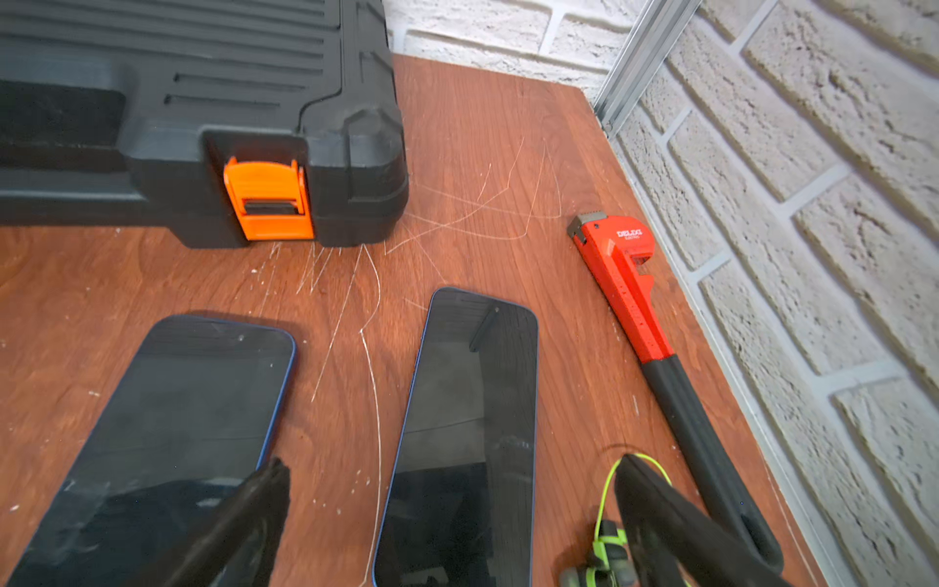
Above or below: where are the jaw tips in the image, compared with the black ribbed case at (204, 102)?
The jaw tips appear below the black ribbed case at (204, 102) in the image.
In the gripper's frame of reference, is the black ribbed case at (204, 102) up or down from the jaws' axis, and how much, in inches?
The gripper should go 3.6 inches up.
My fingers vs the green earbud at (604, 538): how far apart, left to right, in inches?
2.9 inches right, roughly.
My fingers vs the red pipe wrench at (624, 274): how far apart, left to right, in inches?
5.0 inches right, roughly.
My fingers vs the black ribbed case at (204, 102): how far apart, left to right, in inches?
4.5 inches left, roughly.
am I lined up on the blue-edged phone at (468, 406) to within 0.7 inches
No
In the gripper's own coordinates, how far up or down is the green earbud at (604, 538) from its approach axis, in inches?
The gripper should go 3.4 inches down.
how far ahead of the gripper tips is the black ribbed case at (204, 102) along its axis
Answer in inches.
About 4.1 inches.
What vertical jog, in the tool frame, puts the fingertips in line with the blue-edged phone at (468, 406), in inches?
The gripper should go 1.7 inches down.
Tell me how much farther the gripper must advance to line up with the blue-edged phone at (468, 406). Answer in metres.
That'd be 0.068 metres.
